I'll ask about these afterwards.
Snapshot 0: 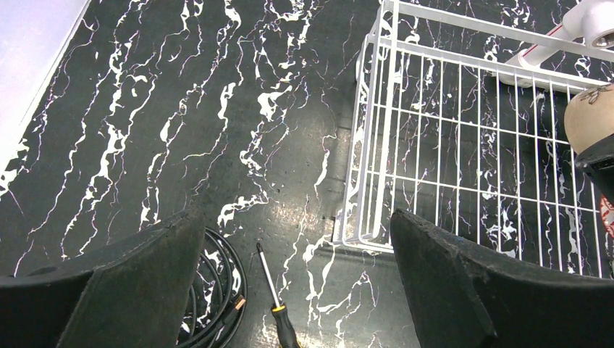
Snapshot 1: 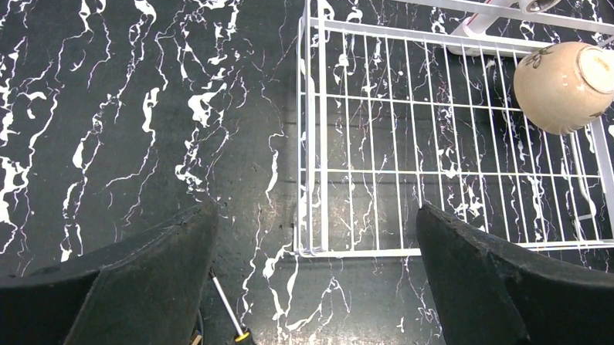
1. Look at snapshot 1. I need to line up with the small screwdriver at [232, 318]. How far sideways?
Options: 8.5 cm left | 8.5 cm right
8.5 cm left
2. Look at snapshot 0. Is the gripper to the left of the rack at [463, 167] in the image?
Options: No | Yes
Yes
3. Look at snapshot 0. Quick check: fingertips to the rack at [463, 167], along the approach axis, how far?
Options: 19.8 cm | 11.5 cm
19.8 cm
